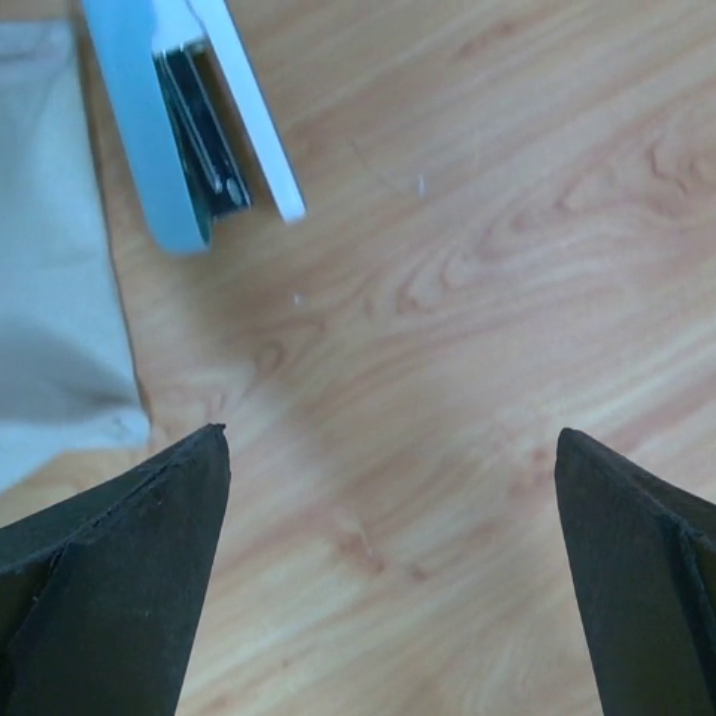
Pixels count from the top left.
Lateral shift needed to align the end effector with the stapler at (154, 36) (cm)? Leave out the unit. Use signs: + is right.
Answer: -7.3
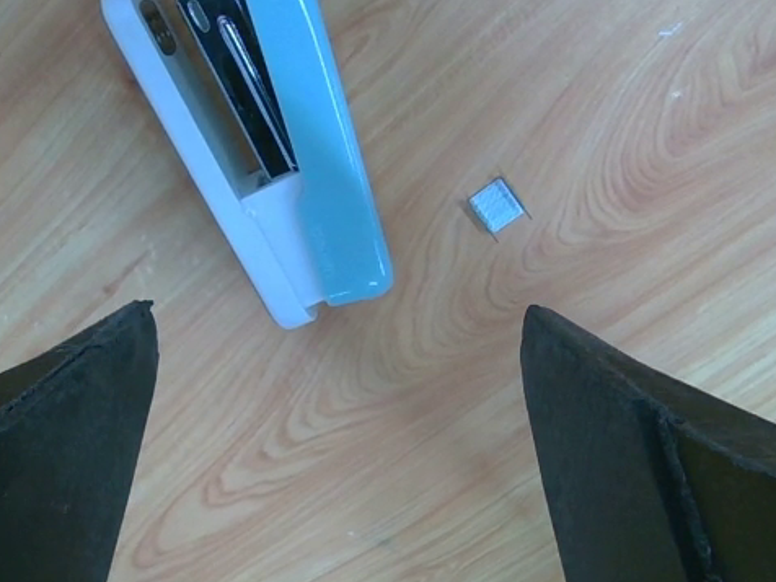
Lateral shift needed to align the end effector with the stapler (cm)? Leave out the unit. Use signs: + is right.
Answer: -1.9
